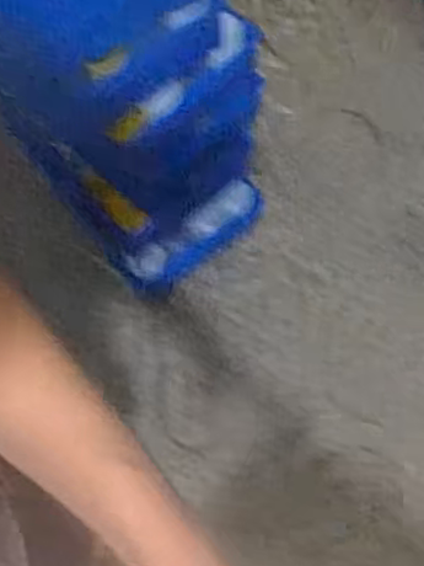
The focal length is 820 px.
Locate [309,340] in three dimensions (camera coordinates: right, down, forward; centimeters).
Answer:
(16.9, 9.9, 140.9)

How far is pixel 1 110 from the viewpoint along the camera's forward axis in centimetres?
143.7

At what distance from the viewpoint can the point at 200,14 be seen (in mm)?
1069

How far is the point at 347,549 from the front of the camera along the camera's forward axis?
1289 millimetres

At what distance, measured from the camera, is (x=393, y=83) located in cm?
153.0

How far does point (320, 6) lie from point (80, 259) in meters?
0.671

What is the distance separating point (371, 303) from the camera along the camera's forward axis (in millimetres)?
1426

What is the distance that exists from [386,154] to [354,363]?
400 mm

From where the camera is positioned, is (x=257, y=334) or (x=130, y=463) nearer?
(x=130, y=463)

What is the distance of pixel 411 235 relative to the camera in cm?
145.5

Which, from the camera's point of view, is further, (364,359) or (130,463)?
(364,359)

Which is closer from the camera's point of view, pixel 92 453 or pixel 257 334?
pixel 92 453

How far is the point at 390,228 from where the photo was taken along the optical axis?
1462mm

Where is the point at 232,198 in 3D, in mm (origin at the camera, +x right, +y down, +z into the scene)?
(38, -150, 1446)

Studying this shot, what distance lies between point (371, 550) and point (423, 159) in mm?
703

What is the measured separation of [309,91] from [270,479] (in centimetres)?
71.3

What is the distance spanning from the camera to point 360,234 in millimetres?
1459

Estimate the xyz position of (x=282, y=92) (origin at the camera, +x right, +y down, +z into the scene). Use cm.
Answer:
(13.2, -35.6, 151.5)

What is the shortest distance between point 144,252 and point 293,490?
0.454 meters

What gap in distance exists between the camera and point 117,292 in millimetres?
1371

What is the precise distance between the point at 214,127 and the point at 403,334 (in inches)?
18.99
